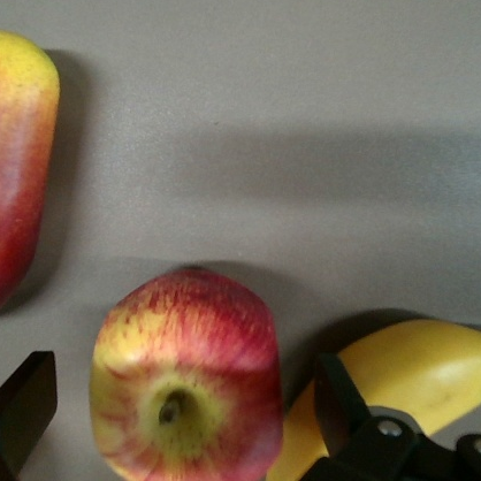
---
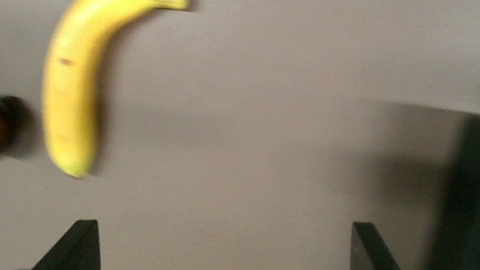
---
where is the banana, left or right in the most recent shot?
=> left
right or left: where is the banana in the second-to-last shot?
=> right
